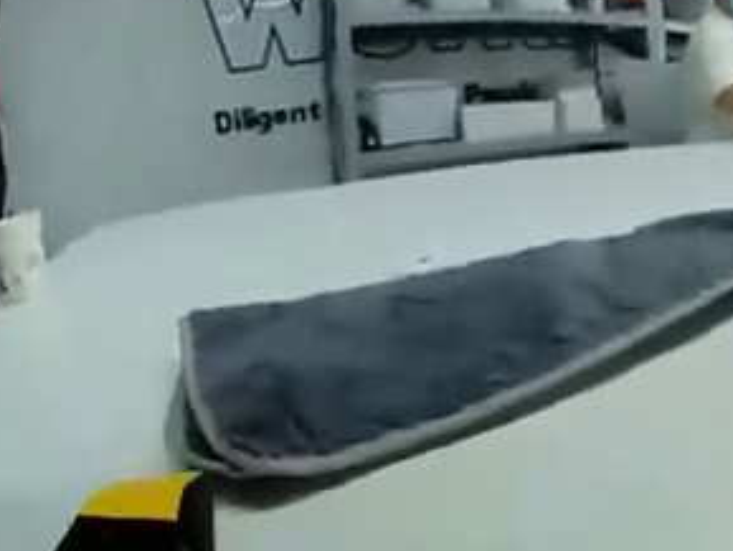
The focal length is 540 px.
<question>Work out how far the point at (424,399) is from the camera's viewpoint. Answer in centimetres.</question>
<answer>Approximately 21.6 cm</answer>
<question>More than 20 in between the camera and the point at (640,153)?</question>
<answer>Yes</answer>
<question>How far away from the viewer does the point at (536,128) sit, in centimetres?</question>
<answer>Approximately 241.9 cm</answer>
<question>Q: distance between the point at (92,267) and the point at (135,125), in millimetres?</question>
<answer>Approximately 2087 mm</answer>
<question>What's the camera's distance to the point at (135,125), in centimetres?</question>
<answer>Approximately 241.6 cm</answer>
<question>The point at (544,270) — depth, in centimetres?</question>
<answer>Approximately 29.0 cm</answer>
